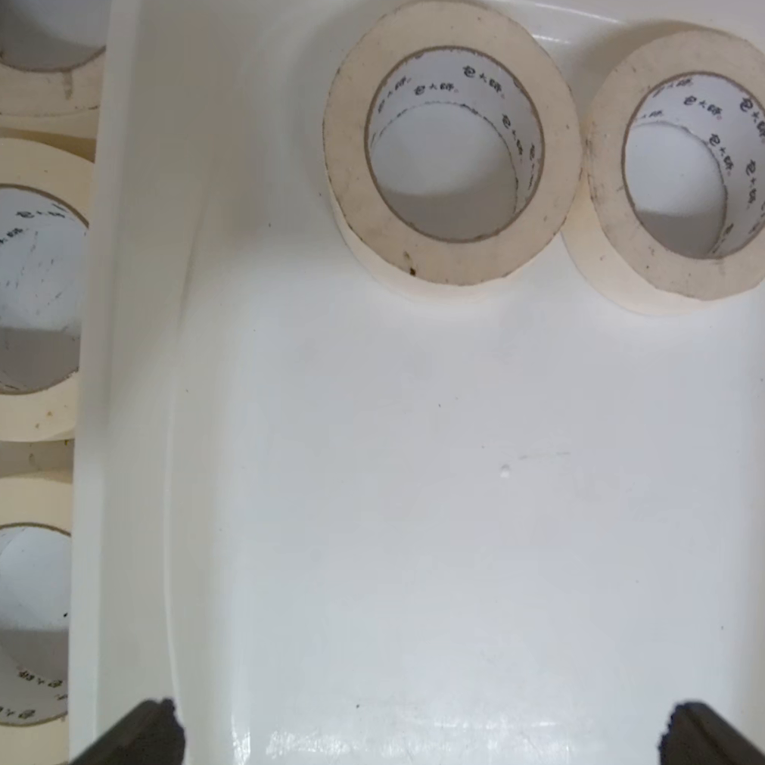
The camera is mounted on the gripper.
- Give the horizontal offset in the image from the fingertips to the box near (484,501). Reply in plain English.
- About 32 millimetres right, I think.
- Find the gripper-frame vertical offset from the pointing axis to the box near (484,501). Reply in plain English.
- The gripper should go 59 millimetres down.
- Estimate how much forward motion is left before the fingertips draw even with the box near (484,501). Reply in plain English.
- Something like 162 millimetres.
